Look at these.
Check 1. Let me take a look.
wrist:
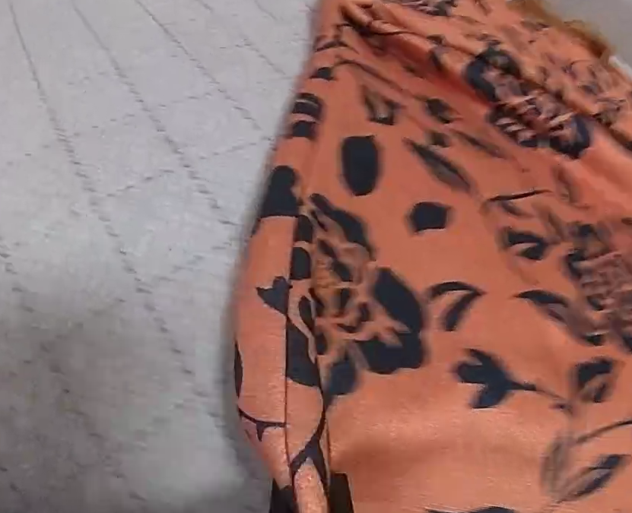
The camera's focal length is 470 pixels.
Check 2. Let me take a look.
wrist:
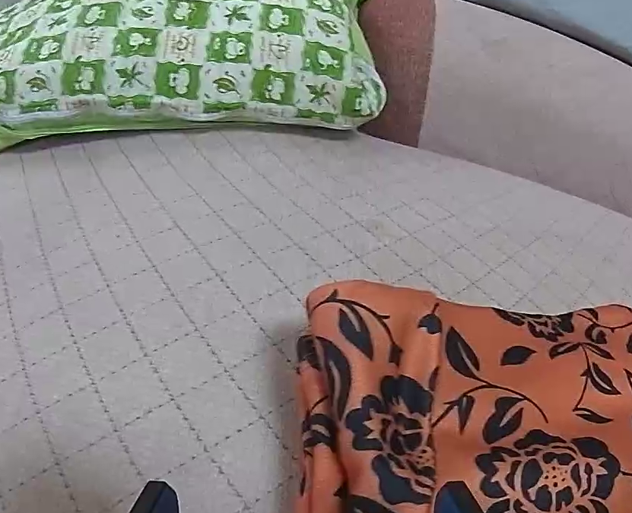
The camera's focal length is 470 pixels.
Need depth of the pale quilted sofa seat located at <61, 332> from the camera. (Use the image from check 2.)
23.1 cm
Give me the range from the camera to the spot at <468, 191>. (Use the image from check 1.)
18.7 cm
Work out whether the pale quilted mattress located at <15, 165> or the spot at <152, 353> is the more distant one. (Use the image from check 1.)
the pale quilted mattress located at <15, 165>
